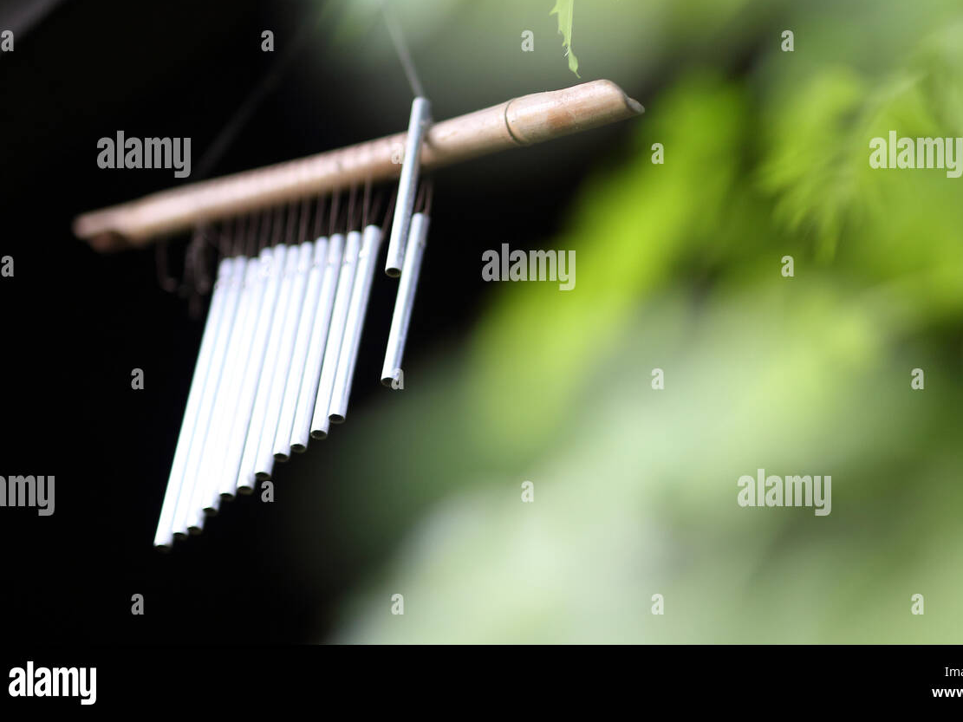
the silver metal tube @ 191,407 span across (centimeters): 0.7
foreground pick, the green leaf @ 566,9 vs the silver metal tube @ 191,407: green leaf
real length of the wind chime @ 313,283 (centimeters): 29.1
